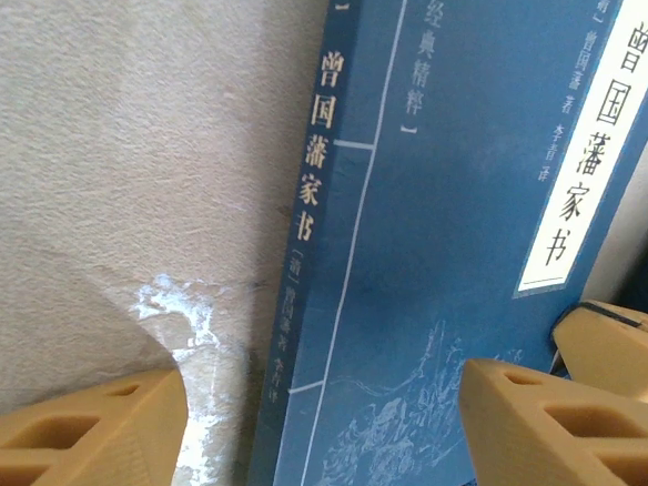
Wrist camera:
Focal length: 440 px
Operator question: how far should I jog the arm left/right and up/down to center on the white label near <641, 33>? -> right: 84 millimeters and up: 67 millimeters
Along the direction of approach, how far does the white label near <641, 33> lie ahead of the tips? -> 58 millimeters
